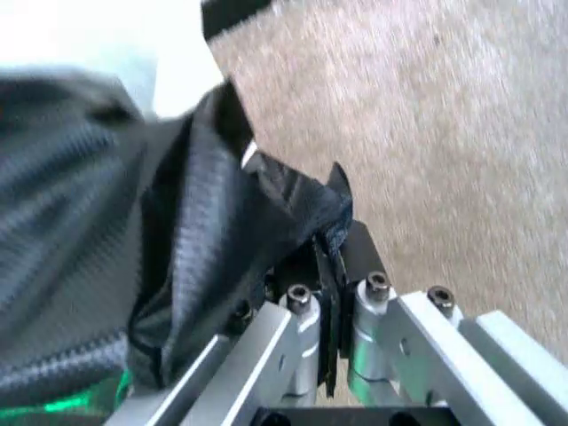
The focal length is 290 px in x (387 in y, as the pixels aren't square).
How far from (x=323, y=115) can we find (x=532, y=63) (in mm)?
237

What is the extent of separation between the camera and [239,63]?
464 mm

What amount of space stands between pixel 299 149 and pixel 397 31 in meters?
0.177

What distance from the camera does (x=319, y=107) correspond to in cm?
39.7

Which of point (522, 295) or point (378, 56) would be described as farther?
point (378, 56)

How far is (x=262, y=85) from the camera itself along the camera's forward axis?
439 mm

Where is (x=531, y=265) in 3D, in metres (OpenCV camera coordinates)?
(0.240, 0.037, 0.273)

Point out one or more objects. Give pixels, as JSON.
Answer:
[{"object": "garbage bag", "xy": [169, 221]}]

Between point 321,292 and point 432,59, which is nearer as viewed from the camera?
point 321,292

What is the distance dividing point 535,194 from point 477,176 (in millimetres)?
52

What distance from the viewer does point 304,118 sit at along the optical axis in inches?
15.82

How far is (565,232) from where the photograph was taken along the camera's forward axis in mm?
271

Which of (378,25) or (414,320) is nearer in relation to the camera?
(414,320)

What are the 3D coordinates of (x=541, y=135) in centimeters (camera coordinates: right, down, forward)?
(27.4, -6.3, 29.8)

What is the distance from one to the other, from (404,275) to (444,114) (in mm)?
154

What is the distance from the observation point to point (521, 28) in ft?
1.086

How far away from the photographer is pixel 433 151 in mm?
334

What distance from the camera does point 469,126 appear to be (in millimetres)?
326
